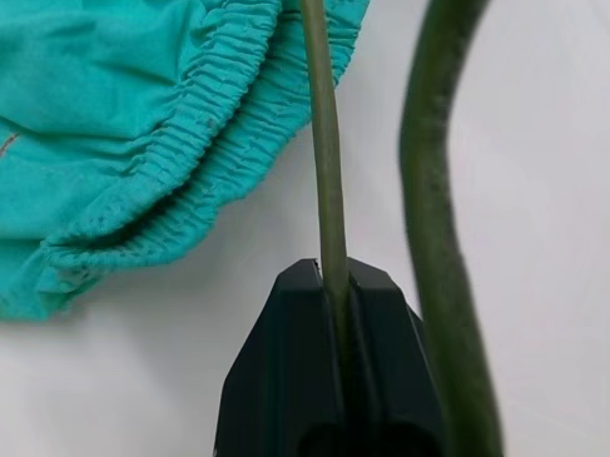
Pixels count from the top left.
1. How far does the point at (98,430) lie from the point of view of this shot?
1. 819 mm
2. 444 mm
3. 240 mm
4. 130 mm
4. 130 mm
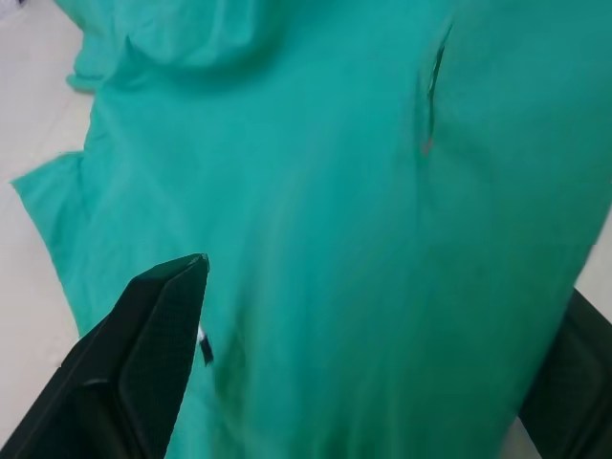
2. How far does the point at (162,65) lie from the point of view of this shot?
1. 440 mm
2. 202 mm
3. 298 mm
2. 202 mm
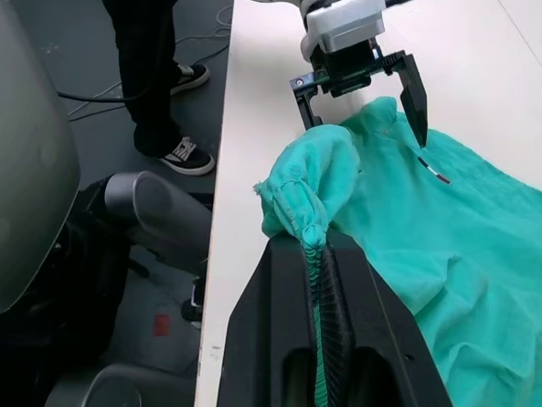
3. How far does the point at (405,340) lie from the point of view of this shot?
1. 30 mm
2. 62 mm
2. 62 mm
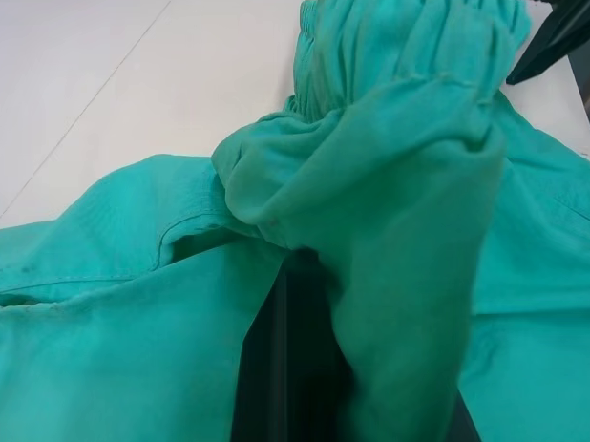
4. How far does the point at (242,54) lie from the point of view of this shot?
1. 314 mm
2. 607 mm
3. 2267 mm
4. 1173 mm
1. 314 mm
